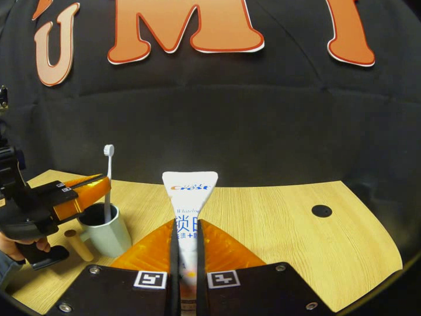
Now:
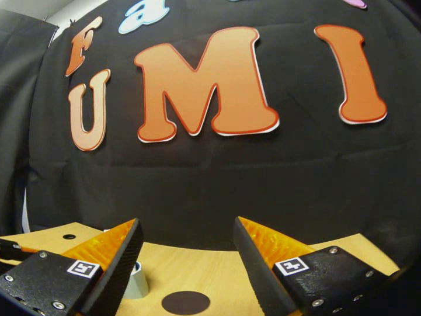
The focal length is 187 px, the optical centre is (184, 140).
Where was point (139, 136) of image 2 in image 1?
[109, 58]
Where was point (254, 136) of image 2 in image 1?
[237, 57]
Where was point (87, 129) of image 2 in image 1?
[53, 63]
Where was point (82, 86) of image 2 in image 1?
[49, 24]
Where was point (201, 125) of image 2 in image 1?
[179, 43]
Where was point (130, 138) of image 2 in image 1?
[99, 62]
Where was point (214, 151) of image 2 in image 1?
[191, 69]
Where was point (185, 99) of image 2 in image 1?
[161, 18]
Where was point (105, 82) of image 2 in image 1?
[74, 14]
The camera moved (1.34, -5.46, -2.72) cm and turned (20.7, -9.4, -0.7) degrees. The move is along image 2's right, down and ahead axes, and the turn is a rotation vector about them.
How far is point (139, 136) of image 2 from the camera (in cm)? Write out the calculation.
Same point in image 1: (109, 58)
Lens distortion: too large to triangulate
Estimated depth ≈ 52.2 cm
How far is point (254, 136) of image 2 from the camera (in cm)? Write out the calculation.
Same point in image 1: (237, 57)
Lens distortion: too large to triangulate
Estimated depth ≈ 39.0 cm
